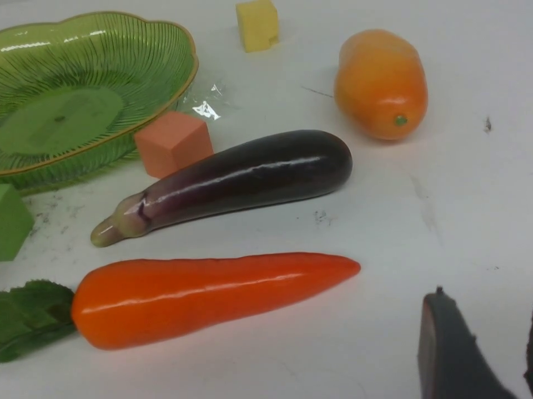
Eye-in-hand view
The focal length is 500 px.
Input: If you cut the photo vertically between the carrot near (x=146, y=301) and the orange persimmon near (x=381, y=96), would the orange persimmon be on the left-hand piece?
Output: No.
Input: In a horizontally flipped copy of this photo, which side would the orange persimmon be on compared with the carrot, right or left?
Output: Left.
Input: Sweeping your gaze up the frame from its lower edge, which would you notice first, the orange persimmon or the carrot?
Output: The carrot.
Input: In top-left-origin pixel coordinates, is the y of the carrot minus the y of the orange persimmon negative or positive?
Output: Positive.
